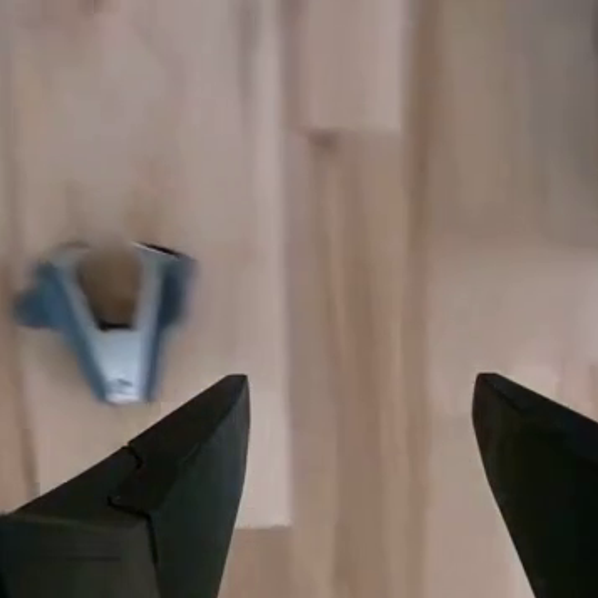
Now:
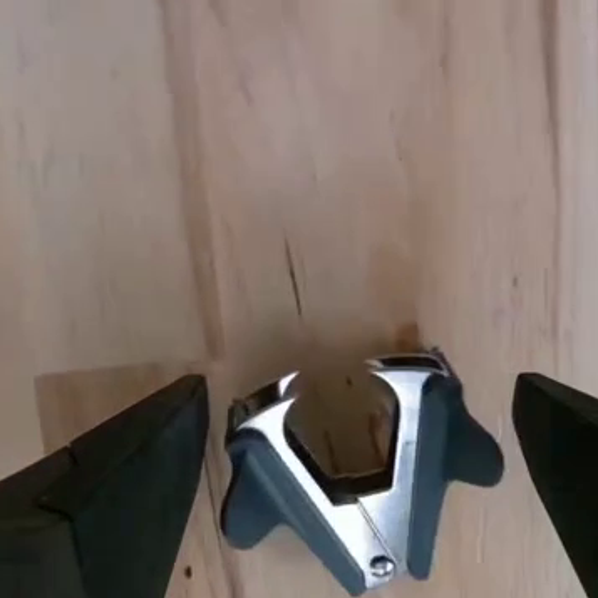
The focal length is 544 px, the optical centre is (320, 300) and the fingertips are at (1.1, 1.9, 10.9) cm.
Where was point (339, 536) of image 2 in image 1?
[95, 352]
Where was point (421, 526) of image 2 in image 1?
[152, 360]
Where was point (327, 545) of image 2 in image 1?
[86, 355]
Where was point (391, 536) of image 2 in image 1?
[132, 366]
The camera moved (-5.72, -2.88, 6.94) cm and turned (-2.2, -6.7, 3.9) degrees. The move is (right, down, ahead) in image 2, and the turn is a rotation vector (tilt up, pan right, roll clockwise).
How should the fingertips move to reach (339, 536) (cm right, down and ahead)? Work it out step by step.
Same point in image 1: (95, 352)
Lens distortion: small
Without the rotation = (95, 352) rotated by (2.2, 6.7, -3.9) degrees = (170, 342)
Shift in y = 342 - 536 = -194 px
Pixels from centre = 342 - 300 = 42 px
Depth = (focal length * move down - pixels from centre * move ahead) / shift = (544 * (-2.88) - 42 * 6.94) / (-194) = (-1566.72 - 291.48) / (-194) = -1858.2 / (-194) = 9.6 cm
Right of the camera = (x - centre x) * depth / focal length = (339 - 320) * 9.6 / 544 = 0.3 cm
Down from the camera = (y - centre y) * depth / focal length = (536 - 300) * 9.6 / 544 = 4.2 cm
Offset = (right, down, depth) - fingertips = (0.3, 4.2, 9.6) - (1.1, 1.9, 10.9) = (-0.8, 2.3, -1.3) cm
Would the fingertips close on that exact spot? maybe
